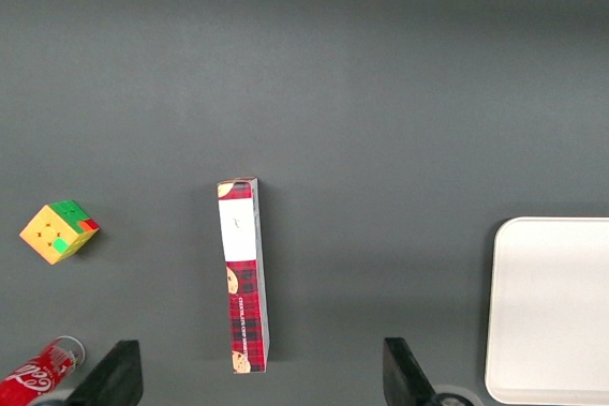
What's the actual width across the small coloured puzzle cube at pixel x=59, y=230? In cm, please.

Around 7.7 centimeters across.

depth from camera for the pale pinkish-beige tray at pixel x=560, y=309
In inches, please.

Roughly 22.4 inches from the viewpoint.

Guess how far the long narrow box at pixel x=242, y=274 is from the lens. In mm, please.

492 millimeters or so.

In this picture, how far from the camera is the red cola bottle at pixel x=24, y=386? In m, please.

0.499 meters or so.

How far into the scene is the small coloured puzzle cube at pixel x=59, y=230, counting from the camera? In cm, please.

53.0 centimeters or so.

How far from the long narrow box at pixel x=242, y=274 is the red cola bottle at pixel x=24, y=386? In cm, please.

approx 29.9 centimeters

